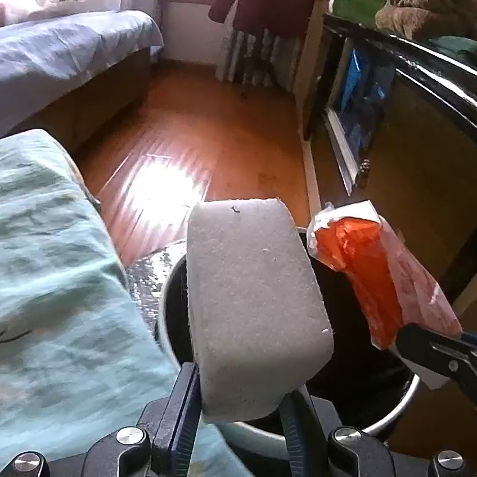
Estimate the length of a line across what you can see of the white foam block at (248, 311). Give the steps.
True size ≈ 3.1 cm
Edges: (188, 320), (323, 302)
Size in pixels = √((323 - 188)² + (320 - 302)²) = 136 px
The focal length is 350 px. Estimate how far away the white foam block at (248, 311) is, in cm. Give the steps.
Distance from the camera = focal length · true size / size in pixels = 350 · 3.1 / 136 = 8.0 cm
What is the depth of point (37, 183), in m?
0.241
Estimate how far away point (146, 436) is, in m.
0.076
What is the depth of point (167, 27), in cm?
200.0
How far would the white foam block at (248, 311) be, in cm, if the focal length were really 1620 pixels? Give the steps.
Distance from the camera = focal length · true size / size in pixels = 1620 · 3.1 / 136 = 36.9 cm
